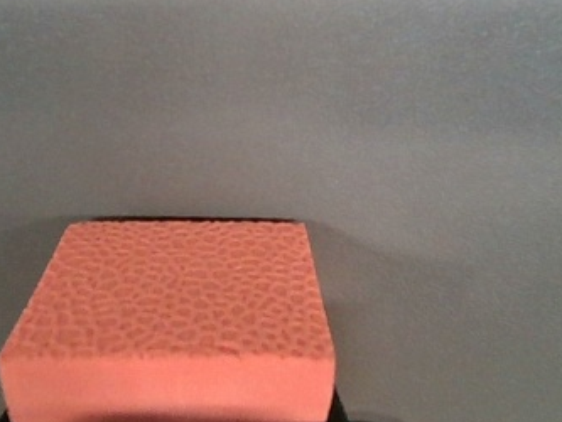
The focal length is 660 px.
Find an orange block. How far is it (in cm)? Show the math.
Location: (167, 355)
Opposite edges: (0, 380), (333, 380)
Size in pixels = 333 − 0 = 333 px
True size ≈ 6.0 cm
Distance = focal length × true size ÷ size in pixels = 660 × 6.0 ÷ 333 = 11.9 cm
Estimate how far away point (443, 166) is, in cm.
16.7
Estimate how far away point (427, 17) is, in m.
0.16
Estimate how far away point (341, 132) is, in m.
0.17
